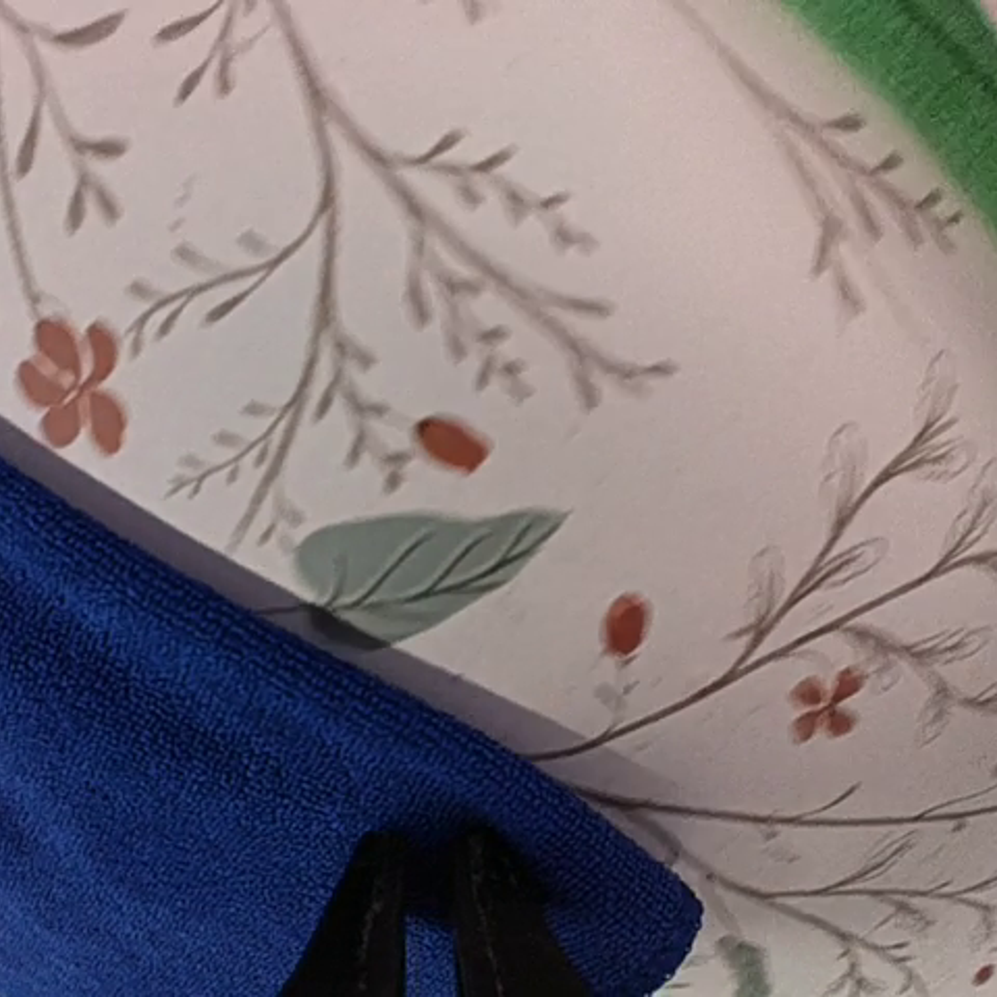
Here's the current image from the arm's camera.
Q: For a grab at the centre of this view, which way would the grab be too far relative to the green towel at (935,57), left or right?
A: left
Q: Which vertical edge of the frame is the closest one to the blue towel at (98,784), right or left?
A: left
Q: Does the left side of the frame lie nearer to the blue towel at (98,784) than the right side does?
A: yes
